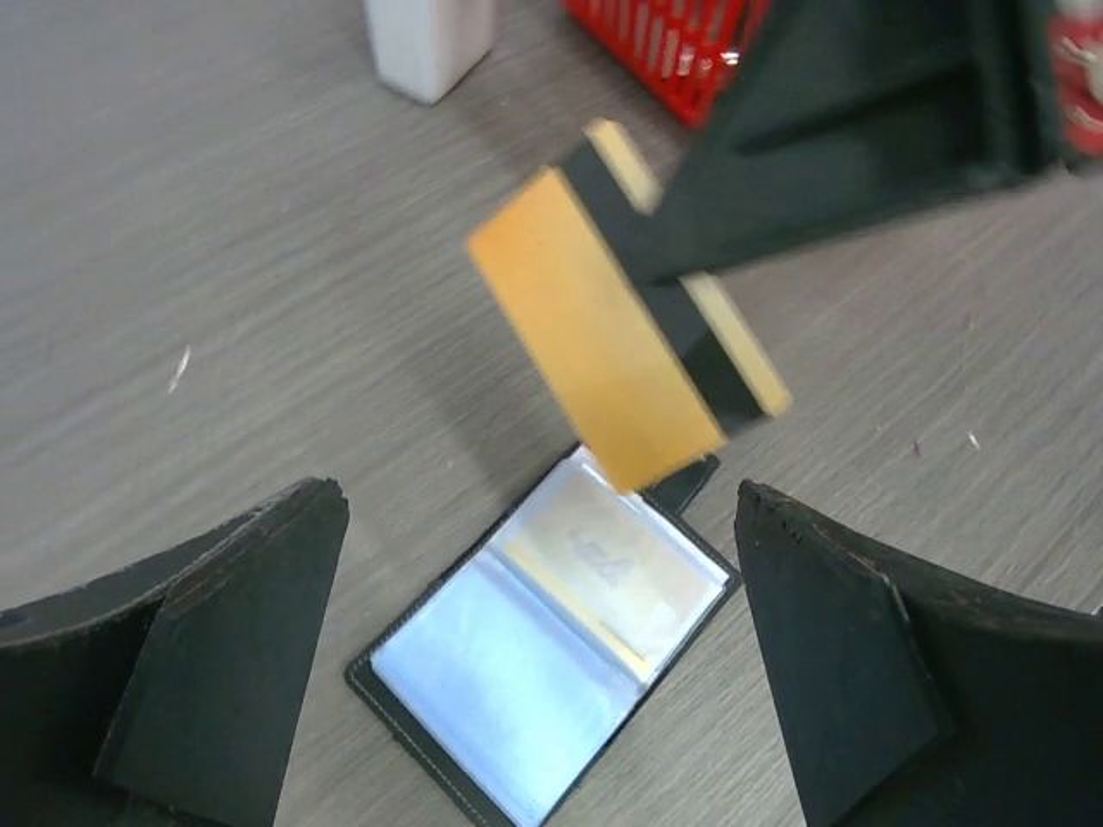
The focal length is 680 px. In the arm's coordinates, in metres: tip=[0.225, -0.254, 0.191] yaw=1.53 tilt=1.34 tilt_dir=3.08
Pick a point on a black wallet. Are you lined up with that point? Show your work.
Black wallet: pixel (507, 679)
Going straight down, the gripper lands at: (515, 627)
Gap right in the picture ≈ -0.003 m
Gap up in the picture ≈ -0.021 m
Picture right, in the arm's axes = (cos(yaw), sin(yaw)) = (cos(1.53), sin(1.53)) = (0.041, 0.999)
Picture up, in the arm's axes = (-sin(yaw), cos(yaw)) = (-0.999, 0.041)
Move = gap right × picture right + gap up × picture up = -0.003 × (0.041, 0.999) + (-0.021) × (-0.999, 0.041) = (0.021, -0.004) m
Goal = tip + move = (0.225, -0.254) + (0.021, -0.004) = (0.246, -0.258) m
Distance to move = √(0.021² + (-0.004)²) = 0.021 m
Lined up (within 0.02 m)? 0.021 ≥ 0.02, so no
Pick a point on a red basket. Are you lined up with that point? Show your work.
Red basket: pixel (683, 47)
Going straight down, the gripper lands at: (515, 627)
Gap right in the picture ≈ 0.091 m
Gap up in the picture ≈ 0.319 m
Picture right, in the arm's axes = (cos(yaw), sin(yaw)) = (cos(1.53), sin(1.53)) = (0.041, 0.999)
Picture up, in the arm's axes = (-sin(yaw), cos(yaw)) = (-0.999, 0.041)
Move = gap right × picture right + gap up × picture up = 0.091 × (0.041, 0.999) + 0.319 × (-0.999, 0.041) = (-0.315, 0.104) m
Goal = tip + move = (0.225, -0.254) + (-0.315, 0.104) = (-0.090, -0.150) m
Distance to move = √((-0.315)² + 0.104²) = 0.332 m
Lined up (within 0.02 m)? 0.332 ≥ 0.02, so no
